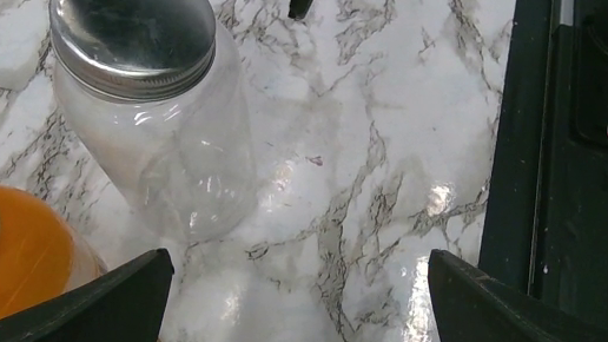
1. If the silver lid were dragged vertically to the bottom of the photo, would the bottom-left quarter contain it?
yes
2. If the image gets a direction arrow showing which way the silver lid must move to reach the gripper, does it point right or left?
right
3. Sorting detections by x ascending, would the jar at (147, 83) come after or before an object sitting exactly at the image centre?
before
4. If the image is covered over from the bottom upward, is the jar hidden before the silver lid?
yes
